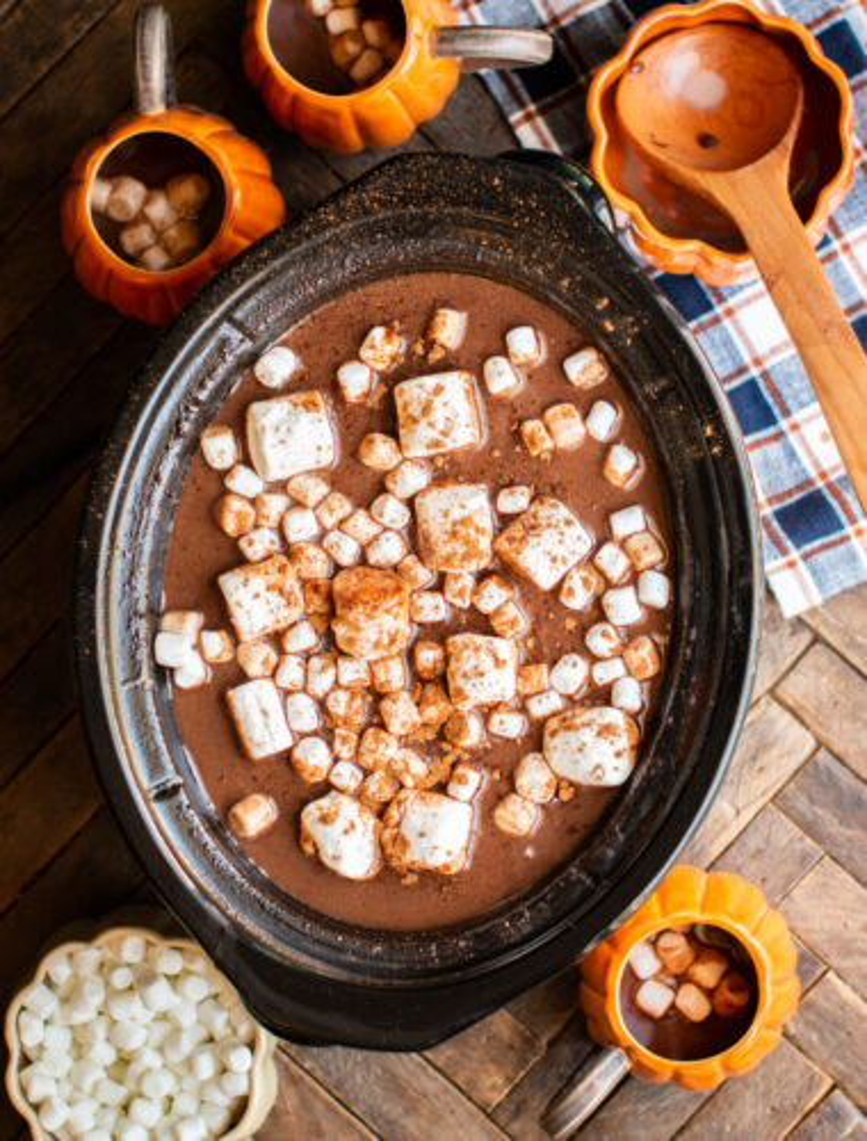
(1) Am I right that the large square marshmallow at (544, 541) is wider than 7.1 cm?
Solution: nope
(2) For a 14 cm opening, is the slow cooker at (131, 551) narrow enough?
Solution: nope
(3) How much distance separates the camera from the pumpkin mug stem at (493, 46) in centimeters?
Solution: About 72.5 cm.
